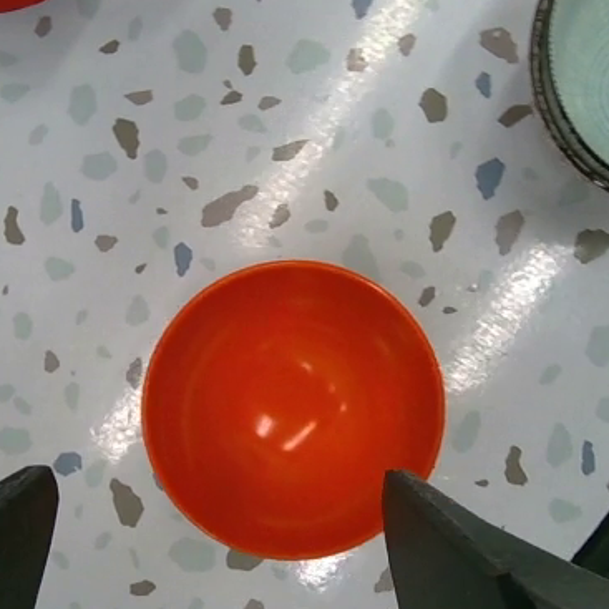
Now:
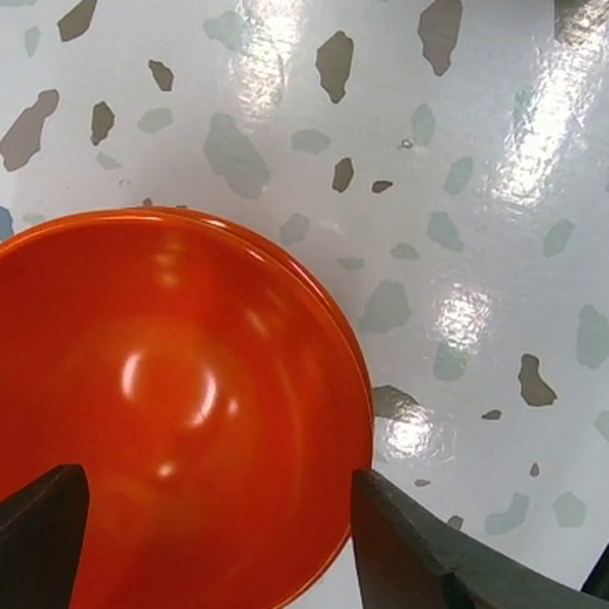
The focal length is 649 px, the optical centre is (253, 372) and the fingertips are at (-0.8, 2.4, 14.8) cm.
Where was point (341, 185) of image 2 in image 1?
[424, 302]
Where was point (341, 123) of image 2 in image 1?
[435, 265]
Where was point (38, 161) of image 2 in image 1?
[226, 226]
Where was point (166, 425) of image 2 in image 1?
[297, 409]
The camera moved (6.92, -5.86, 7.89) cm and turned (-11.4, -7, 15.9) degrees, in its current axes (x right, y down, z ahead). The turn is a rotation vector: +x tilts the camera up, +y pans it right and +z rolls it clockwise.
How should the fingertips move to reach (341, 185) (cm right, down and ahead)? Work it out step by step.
Same point in image 1: (424, 302)
Lens distortion: small
Corrected for the turn = (424, 302) rotated by (11.4, 7, -15.9) degrees = (475, 102)
Shift in x = 475 - 341 = 134 px
Pixels from centre = 475 - 253 = 222 px
Depth = (focal length × move right - pixels from centre × move ahead) / shift = (649 × 6.92 - 222 × 7.89) / 134 = (4491.08 - 1751.58) / 134 = 2739.5 / 134 = 20.4 cm
Right of the camera = (x - centre x) × depth / focal length = (341 - 253) × 20.4 / 649 = 2.8 cm
Down from the camera = (y - centre y) × depth / focal length = (185 - 372) × 20.4 / 649 = -5.9 cm
Offset = (right, down, depth) - fingertips = (2.8, -5.9, 20.4) - (-0.8, 2.4, 14.8) = (3.6, -8.3, 5.6) cm
If I closed now, would that point be between the fingertips? no
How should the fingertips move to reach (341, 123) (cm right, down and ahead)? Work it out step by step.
Same point in image 1: (435, 265)
Lens distortion: small
Corrected for the turn = (435, 265) rotated by (11.4, 7, -15.9) degrees = (478, 56)
Shift in x = 478 - 341 = 137 px
Pixels from centre = 478 - 253 = 225 px
Depth = (focal length × move right - pixels from centre × move ahead) / shift = (649 × 6.92 - 225 × 7.89) / 137 = (4491.08 - 1775.25) / 137 = 2715.83 / 137 = 19.8 cm
Right of the camera = (x - centre x) × depth / focal length = (341 - 253) × 19.8 / 649 = 2.7 cm
Down from the camera = (y - centre y) × depth / focal length = (123 - 372) × 19.8 / 649 = -7.6 cm
Offset = (right, down, depth) - fingertips = (2.7, -7.6, 19.8) - (-0.8, 2.4, 14.8) = (3.5, -10.0, 5.0) cm
If I closed now, would that point be between the fingertips? no
